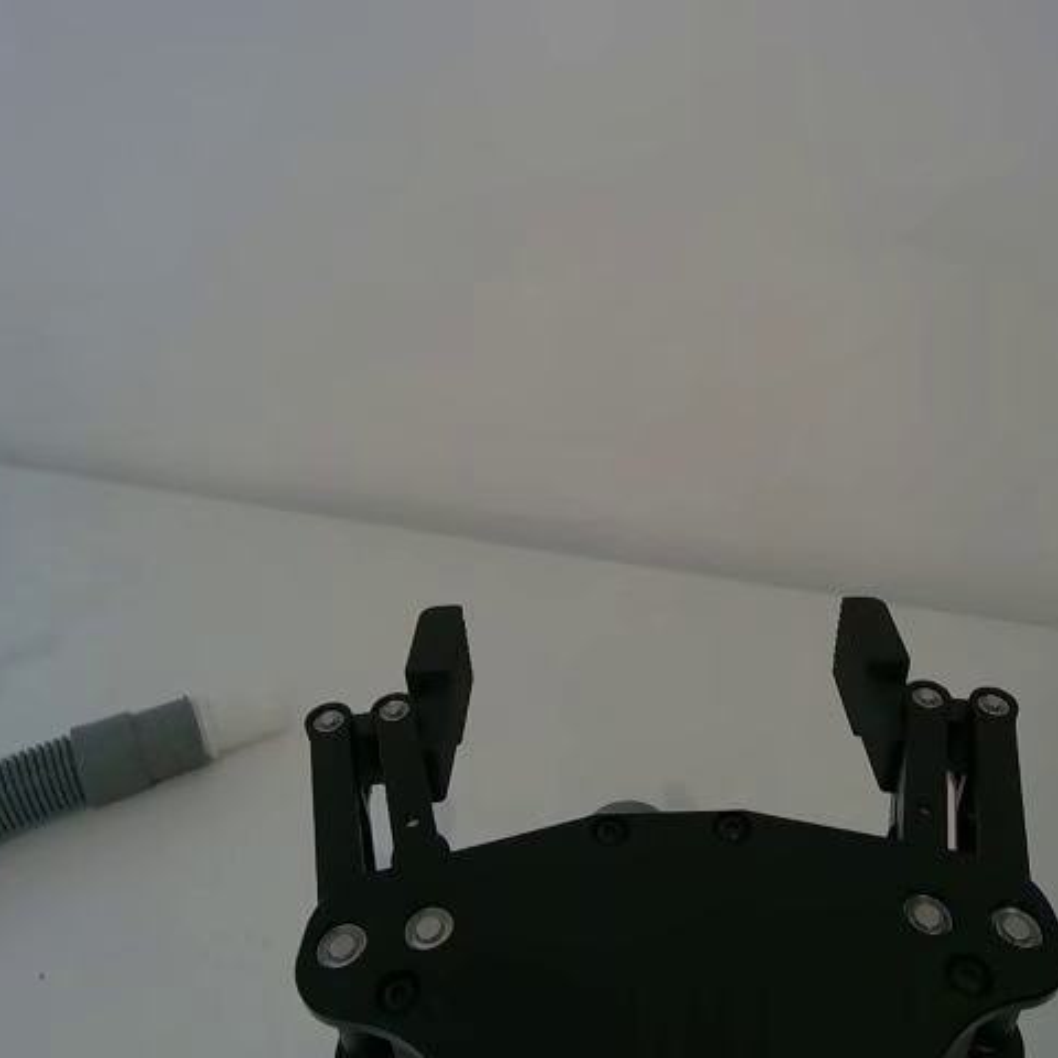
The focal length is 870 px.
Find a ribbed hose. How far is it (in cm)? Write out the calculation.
Location: (42, 776)
Edge pixels: (31, 749), (60, 815)
Size in pixels = sqrt((60 - 31)^2 + (815 - 749)^2) = 72 px
Physical size ≈ 2.4 cm
Distance = focal length * physical size / size in pixels = 870 * 2.4 / 72 = 29.0 cm
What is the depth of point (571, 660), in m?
0.38
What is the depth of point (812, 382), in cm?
40.6
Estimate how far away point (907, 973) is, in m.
0.10
